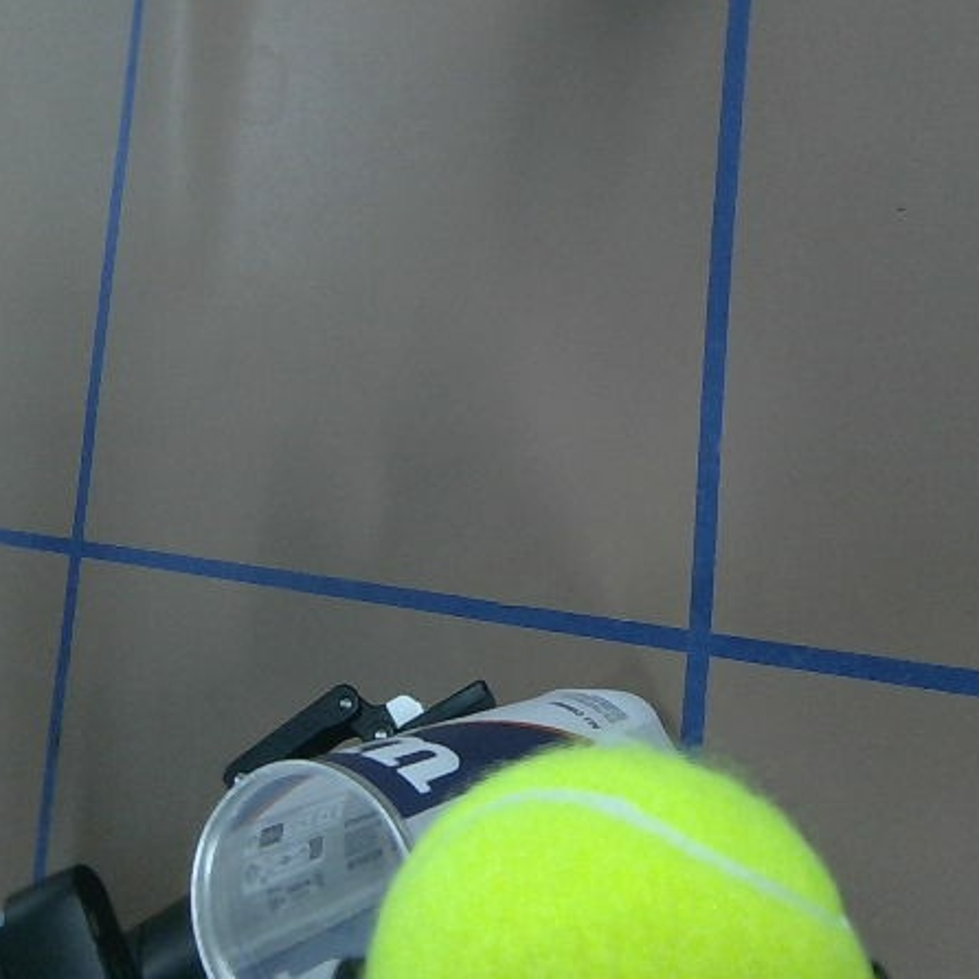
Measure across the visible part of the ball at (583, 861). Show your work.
Physical size ≈ 5.3 cm
Edges: (404, 861), (819, 861)
Size in pixels = 819 − 404 = 415 px
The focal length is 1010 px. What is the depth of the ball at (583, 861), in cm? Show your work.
Distance = focal length × physical size / size in pixels = 1010 × 5.3 / 415 = 12.9 cm
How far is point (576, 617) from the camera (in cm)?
46.6
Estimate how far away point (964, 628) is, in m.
0.389
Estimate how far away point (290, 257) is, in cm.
56.9
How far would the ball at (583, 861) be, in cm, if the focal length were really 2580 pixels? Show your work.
Distance = focal length × physical size / size in pixels = 2580 × 5.3 / 415 = 32.9 cm
